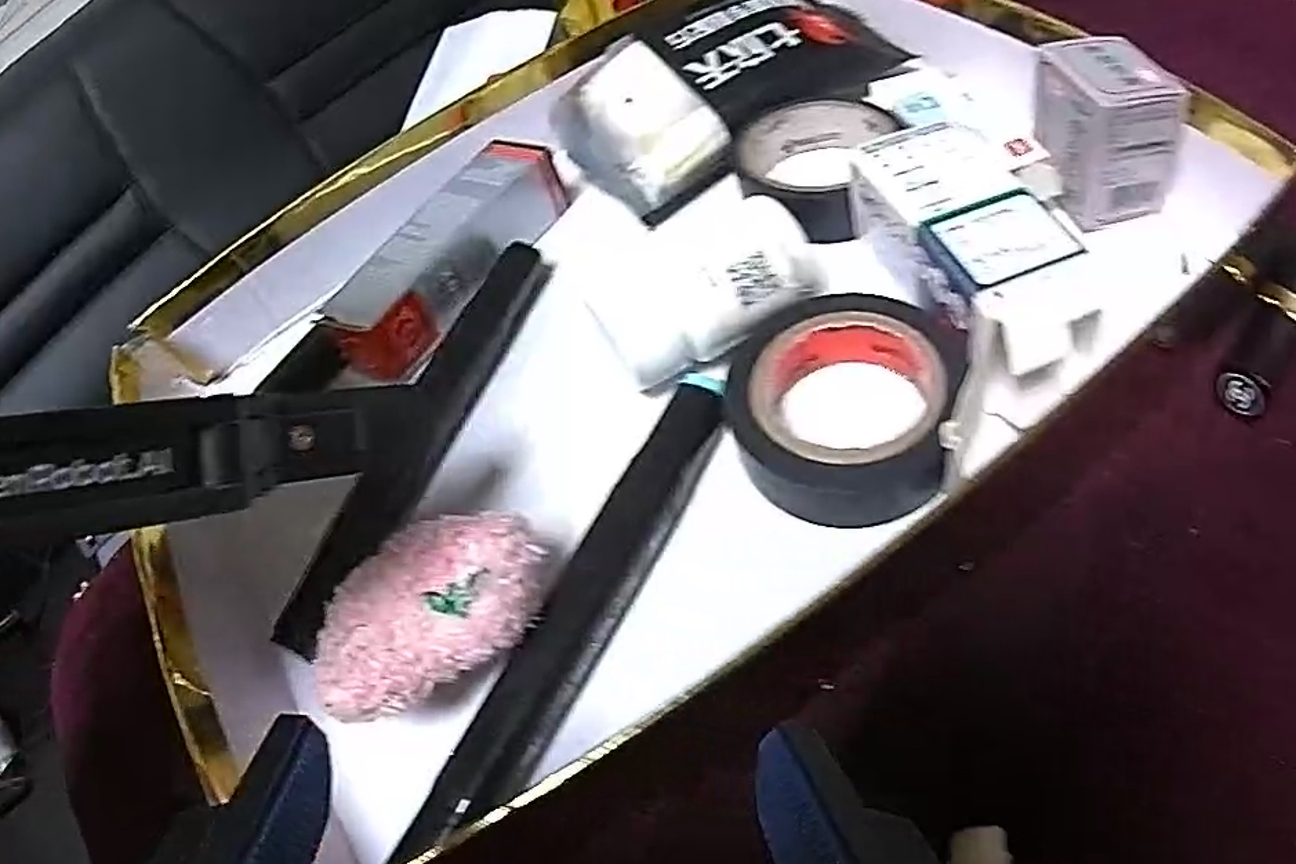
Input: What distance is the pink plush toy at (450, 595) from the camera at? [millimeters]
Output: approx. 174 millimeters
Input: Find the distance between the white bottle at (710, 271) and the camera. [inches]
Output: approx. 8.0 inches
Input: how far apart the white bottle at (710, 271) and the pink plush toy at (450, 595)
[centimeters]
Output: approx. 10.3 centimeters
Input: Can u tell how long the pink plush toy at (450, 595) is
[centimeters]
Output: approx. 5.6 centimeters
